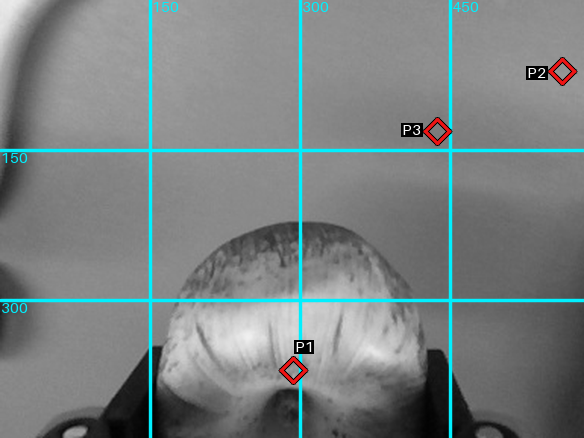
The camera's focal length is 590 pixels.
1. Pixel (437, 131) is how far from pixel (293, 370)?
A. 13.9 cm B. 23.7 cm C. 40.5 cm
B
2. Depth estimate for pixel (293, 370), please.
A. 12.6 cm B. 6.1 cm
A
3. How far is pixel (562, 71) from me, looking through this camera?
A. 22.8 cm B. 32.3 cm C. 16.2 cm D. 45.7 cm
B
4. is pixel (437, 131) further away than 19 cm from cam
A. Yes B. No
A
